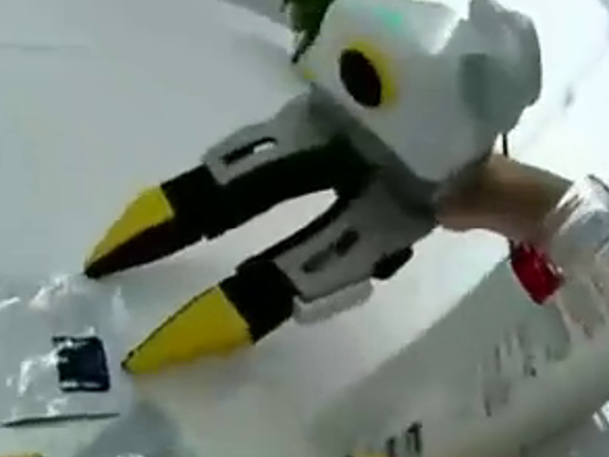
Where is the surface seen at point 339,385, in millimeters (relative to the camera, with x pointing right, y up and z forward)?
(22, -86, 235)

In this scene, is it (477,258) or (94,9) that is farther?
(477,258)

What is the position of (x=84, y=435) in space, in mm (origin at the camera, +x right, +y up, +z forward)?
(-71, -70, 122)

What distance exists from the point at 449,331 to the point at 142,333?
125 mm

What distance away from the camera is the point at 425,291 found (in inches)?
16.89

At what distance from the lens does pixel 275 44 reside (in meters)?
1.049

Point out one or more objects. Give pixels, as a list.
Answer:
- big white tube [583,325]

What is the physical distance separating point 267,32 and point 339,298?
3.774 ft

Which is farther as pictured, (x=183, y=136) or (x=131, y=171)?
(x=183, y=136)

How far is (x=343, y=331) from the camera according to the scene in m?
0.278

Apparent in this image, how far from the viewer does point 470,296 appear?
0.164 metres

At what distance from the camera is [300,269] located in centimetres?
16.6

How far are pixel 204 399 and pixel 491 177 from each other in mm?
169

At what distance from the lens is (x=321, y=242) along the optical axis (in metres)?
0.172

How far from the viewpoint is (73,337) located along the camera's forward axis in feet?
0.483

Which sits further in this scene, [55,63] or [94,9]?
[94,9]

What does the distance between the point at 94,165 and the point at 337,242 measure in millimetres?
154

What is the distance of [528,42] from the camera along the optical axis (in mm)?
133
